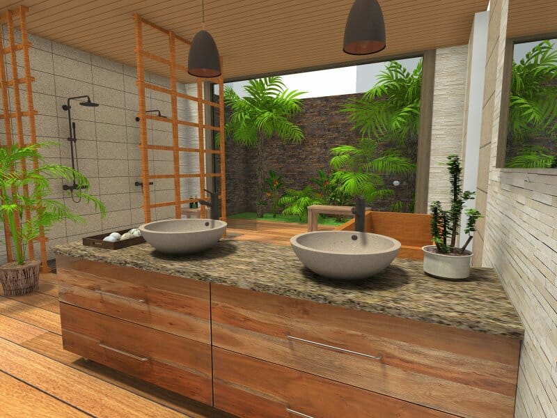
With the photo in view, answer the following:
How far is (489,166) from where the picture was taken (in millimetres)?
1719

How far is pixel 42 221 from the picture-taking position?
9.65 ft

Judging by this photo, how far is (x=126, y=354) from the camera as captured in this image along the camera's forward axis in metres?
1.62

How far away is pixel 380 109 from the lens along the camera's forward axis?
6.00 metres

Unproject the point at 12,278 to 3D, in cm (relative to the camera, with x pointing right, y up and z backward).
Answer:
(-228, -60, -289)

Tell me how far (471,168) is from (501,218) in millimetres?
2268

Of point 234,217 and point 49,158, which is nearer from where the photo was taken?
point 49,158

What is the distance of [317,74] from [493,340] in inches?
259

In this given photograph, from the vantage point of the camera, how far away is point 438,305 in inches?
38.8

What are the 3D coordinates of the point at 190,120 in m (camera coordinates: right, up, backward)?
(-1.49, 1.49, -5.69)

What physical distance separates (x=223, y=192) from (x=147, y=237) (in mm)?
2936

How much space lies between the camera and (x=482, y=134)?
7.49 ft

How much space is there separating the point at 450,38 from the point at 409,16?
0.83 metres

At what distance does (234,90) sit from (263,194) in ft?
7.37

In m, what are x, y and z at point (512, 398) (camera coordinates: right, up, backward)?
(0.63, -0.51, -0.90)

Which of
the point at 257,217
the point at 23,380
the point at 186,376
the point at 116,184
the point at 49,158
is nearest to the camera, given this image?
the point at 186,376

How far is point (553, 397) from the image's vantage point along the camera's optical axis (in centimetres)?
66

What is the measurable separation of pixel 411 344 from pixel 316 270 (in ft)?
1.21

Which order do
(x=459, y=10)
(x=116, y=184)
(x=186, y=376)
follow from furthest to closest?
(x=116, y=184) → (x=459, y=10) → (x=186, y=376)

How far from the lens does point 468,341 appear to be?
0.93 metres

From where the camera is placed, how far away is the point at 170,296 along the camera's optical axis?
1442mm

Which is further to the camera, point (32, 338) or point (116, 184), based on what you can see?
point (116, 184)

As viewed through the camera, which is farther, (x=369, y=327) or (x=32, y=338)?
(x=32, y=338)
